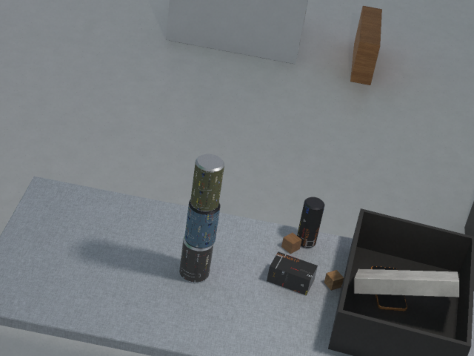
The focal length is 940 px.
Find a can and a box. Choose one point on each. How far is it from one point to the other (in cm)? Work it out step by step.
Can: at (207, 182), depth ≈ 210.5 cm
Box: at (406, 282), depth ≈ 220.3 cm
Gap across the image ≈ 52.3 cm
Depth gap = 220.3 - 210.5 = 9.8 cm
Total distance = √(gap across the image² + depth gap²) = √(52.3² + 9.8²) = 53.2 cm
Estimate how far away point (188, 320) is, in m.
2.18
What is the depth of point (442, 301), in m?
2.34
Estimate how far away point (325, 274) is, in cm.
237.4
